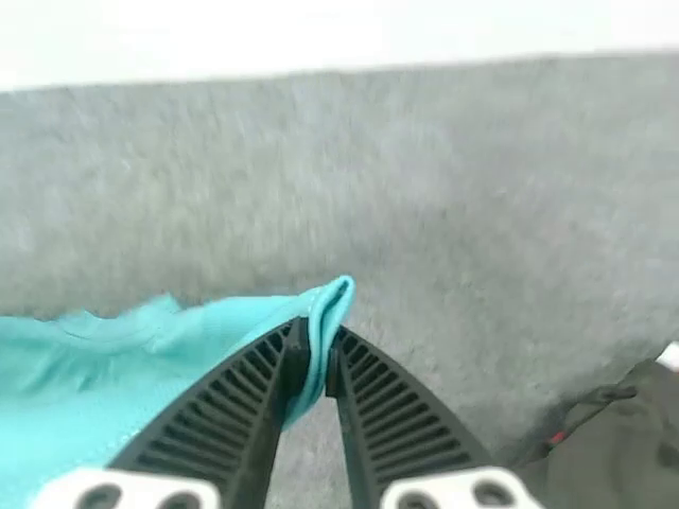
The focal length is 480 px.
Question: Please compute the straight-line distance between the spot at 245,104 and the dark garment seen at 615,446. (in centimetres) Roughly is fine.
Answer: 37 cm

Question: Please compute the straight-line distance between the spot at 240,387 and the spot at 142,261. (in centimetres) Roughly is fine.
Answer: 29 cm

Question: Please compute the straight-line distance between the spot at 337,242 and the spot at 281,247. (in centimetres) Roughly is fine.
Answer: 4 cm

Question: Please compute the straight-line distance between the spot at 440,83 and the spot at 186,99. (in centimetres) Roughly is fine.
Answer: 22 cm

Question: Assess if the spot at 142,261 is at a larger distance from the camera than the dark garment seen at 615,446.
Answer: Yes

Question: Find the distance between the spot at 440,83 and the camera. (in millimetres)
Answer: 429 mm

